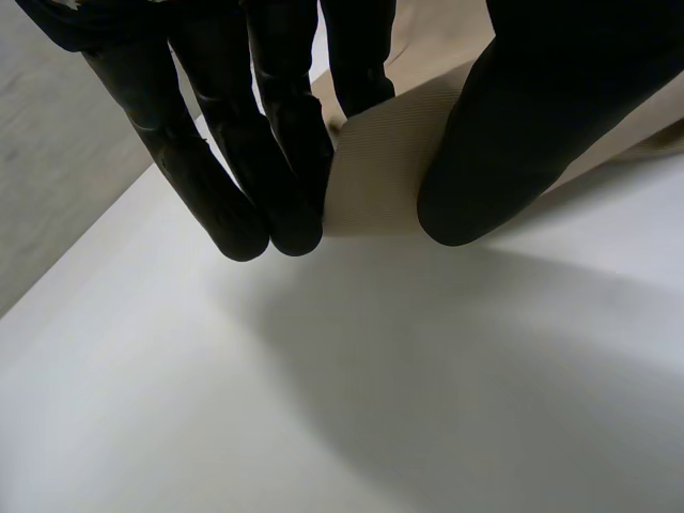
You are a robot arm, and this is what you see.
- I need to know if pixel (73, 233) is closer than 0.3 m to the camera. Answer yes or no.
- No
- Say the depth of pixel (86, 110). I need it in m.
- Around 0.460 m
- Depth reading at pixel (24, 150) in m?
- Around 0.434 m
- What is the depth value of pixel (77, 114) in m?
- Around 0.456 m
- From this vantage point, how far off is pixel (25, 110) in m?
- Around 0.428 m
